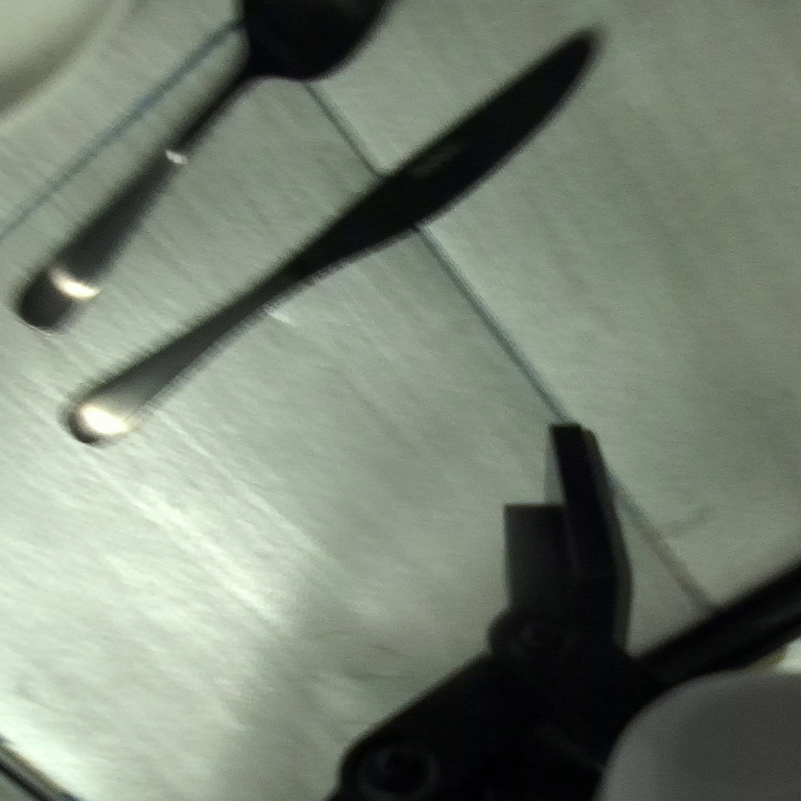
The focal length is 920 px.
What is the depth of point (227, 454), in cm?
37.3
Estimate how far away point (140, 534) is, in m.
0.389
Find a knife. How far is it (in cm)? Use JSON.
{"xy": [454, 162], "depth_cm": 32.3}
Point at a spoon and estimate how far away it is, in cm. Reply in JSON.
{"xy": [300, 59], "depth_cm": 30.2}
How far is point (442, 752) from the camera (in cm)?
9.8
